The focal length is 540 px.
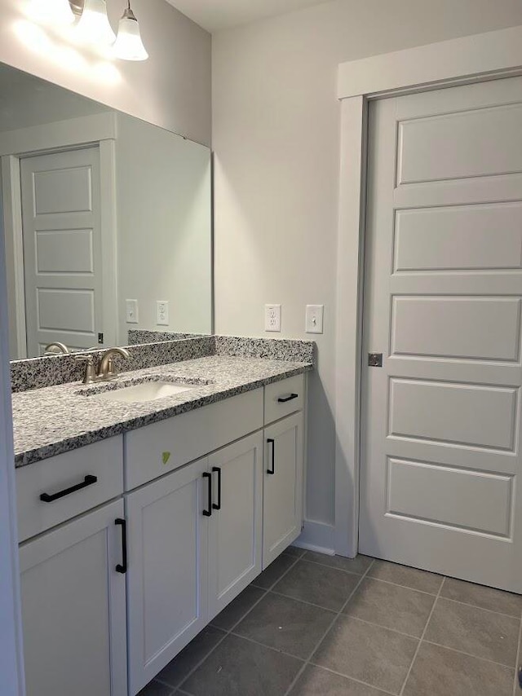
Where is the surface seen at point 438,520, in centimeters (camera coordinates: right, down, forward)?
(75, 73, 228)

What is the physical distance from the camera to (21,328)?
174 centimetres

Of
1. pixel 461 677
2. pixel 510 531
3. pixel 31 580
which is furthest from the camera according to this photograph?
pixel 510 531

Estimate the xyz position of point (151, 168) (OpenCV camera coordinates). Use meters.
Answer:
(-0.46, -0.76, 2.27)

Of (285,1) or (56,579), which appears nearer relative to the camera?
(56,579)

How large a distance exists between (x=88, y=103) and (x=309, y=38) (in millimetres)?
1020

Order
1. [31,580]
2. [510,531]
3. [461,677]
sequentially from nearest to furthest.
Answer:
[31,580] < [461,677] < [510,531]

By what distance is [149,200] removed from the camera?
2285 mm

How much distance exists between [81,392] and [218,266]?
1.10 meters

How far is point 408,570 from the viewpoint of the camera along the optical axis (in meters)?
2.33

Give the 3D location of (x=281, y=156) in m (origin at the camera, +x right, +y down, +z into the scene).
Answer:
(0.09, -0.86, 2.41)

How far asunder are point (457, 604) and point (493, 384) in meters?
0.87

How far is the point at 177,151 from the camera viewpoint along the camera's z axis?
2.40 meters

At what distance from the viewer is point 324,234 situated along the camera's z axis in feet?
7.71

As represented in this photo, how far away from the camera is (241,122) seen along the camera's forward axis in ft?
8.23

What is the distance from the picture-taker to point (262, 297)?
252 centimetres

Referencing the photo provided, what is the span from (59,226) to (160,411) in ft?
2.66

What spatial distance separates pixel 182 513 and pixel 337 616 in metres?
0.83

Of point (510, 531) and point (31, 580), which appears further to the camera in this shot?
point (510, 531)

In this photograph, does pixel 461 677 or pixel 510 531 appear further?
pixel 510 531

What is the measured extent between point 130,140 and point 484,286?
1509 millimetres

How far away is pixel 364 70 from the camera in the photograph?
2.18 m

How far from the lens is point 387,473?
2.37m
